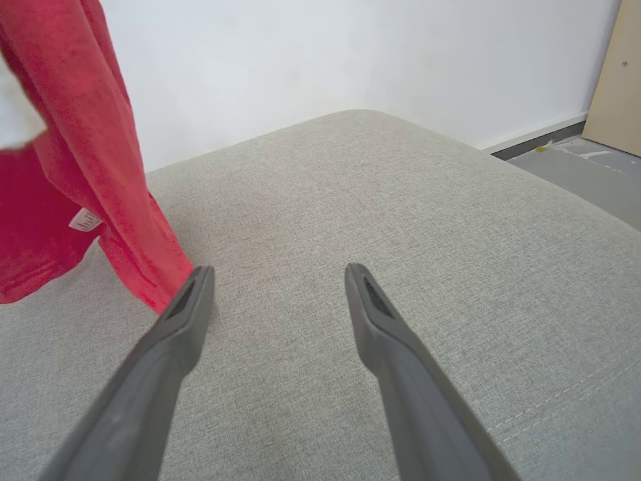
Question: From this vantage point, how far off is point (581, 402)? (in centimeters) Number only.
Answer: 17.3

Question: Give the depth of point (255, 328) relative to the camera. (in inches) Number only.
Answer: 8.5

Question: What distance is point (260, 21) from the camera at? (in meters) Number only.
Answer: 0.616

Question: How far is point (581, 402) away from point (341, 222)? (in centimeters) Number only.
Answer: 19.6

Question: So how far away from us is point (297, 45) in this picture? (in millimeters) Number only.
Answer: 659

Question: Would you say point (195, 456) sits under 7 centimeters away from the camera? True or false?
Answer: False.

